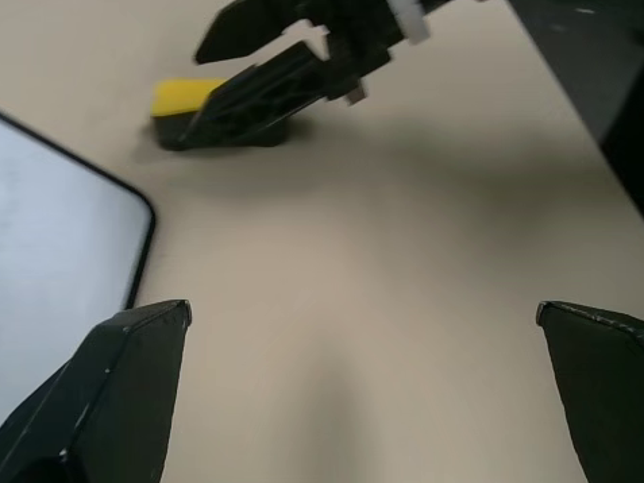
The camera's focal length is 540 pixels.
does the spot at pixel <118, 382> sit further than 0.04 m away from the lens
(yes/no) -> yes
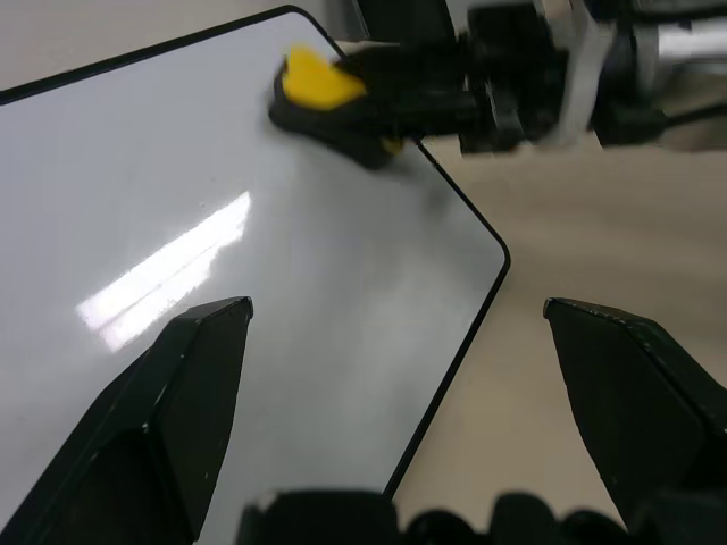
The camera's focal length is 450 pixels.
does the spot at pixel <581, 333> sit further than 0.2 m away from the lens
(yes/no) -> no
